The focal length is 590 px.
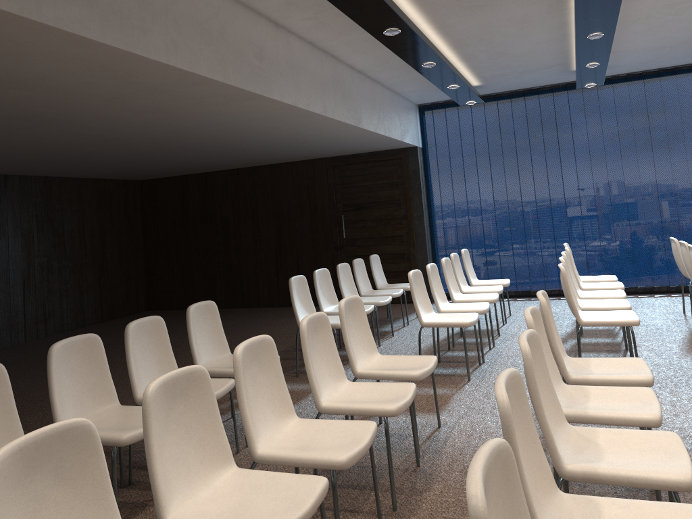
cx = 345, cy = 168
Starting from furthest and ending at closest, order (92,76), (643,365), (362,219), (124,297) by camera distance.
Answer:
(124,297)
(362,219)
(92,76)
(643,365)

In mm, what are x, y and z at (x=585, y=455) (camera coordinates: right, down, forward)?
(907, 1087, 2242)

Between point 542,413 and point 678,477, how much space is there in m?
0.45

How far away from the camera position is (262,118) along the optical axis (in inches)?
229

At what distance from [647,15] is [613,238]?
149 inches

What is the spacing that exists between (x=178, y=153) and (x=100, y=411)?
5.01m

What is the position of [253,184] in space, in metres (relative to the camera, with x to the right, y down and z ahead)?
(-1.62, 0.28, 10.41)

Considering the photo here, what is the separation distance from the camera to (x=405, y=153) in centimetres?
944

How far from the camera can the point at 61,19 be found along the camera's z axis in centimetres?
293

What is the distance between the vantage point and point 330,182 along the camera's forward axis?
9885 millimetres

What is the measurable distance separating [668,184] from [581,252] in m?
1.52

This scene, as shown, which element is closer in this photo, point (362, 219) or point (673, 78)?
point (673, 78)

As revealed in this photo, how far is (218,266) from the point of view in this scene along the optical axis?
34.8ft

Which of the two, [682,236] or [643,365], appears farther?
[682,236]

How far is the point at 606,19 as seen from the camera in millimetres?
5072

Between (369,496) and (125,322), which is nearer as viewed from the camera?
(369,496)

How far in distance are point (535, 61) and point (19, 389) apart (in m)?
6.74

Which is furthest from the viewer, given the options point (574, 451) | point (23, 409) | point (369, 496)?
point (23, 409)

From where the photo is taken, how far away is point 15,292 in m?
8.59

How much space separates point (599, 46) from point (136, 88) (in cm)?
443

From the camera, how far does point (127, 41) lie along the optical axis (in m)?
3.36

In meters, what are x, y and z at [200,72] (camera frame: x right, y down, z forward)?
(-0.98, -0.64, 4.00)

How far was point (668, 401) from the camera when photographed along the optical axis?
4.02 metres
